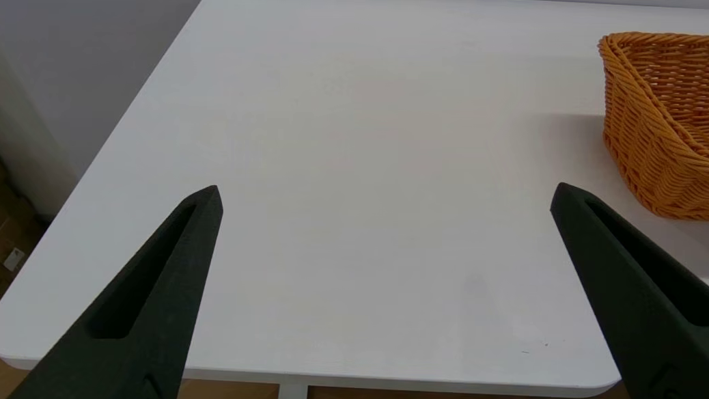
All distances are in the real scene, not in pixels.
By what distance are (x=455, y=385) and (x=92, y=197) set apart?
32.0 cm

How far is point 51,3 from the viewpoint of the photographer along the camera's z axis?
0.720 metres

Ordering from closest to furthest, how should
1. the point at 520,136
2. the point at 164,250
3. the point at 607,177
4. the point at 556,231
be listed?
the point at 164,250 → the point at 556,231 → the point at 607,177 → the point at 520,136

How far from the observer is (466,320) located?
298 millimetres

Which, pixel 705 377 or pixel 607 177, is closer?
pixel 705 377

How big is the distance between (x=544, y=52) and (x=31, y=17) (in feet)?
2.640

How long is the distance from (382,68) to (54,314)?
40.8 centimetres

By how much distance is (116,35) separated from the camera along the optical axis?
75.7 cm

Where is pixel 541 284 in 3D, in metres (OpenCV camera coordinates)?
(0.139, 0.063, 0.321)

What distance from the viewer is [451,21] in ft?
2.065

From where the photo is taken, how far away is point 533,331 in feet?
0.961

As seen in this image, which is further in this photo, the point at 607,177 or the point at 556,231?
the point at 607,177

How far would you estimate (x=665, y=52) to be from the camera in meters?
0.422

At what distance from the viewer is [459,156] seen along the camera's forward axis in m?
0.423

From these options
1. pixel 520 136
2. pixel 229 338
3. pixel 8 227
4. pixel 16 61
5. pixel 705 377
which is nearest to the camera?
pixel 705 377

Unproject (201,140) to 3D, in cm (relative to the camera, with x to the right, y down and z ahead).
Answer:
(-14.6, -5.6, 42.5)

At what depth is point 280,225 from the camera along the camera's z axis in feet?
1.165

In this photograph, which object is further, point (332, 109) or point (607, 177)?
point (332, 109)

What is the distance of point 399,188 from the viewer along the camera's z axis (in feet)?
1.277

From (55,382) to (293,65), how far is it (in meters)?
0.498

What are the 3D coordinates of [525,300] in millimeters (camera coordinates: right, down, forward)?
(123, 72, 311)

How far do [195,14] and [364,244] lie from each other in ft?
1.480

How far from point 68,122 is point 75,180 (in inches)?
7.50
